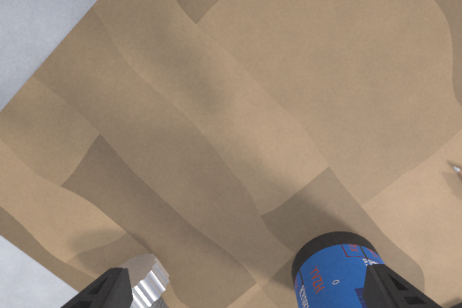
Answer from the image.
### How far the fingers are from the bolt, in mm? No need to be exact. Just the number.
88

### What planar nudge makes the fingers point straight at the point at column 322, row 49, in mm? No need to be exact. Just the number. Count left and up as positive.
(-38, +77)

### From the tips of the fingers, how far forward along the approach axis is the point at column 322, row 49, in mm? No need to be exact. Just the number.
84

